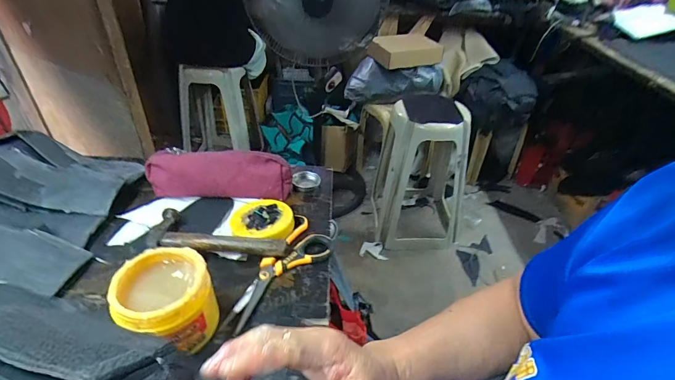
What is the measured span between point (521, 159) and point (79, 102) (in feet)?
6.45

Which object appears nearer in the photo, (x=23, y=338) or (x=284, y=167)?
(x=23, y=338)

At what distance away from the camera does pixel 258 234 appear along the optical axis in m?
0.51

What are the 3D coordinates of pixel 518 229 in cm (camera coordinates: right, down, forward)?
(77.3, 16.7, 157.6)

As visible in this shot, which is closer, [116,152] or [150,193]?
[150,193]

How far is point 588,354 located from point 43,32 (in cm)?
179.1

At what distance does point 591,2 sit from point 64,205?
1.84m

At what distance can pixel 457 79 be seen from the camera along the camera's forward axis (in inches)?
63.02

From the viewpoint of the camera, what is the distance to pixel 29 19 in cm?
133.9

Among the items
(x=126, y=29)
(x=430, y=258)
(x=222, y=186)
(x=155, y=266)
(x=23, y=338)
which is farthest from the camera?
(x=126, y=29)

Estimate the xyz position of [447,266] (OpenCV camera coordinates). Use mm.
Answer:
(437, 304, 1475)

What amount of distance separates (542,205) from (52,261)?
1.75 m

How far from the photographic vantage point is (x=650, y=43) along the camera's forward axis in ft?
4.05

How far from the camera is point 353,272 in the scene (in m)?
1.41

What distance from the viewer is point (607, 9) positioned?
144.6 centimetres

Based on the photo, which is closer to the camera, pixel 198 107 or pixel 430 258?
pixel 430 258

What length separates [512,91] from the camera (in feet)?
4.93

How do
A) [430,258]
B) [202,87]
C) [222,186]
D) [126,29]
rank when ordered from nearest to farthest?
[222,186]
[430,258]
[202,87]
[126,29]

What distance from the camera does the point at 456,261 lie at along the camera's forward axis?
1.48 metres

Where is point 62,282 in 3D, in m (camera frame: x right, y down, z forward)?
(-0.337, 0.114, 0.452)

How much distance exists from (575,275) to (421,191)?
1.49m

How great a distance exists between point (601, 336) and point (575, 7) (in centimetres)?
166.3

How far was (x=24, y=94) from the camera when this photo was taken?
1723 millimetres
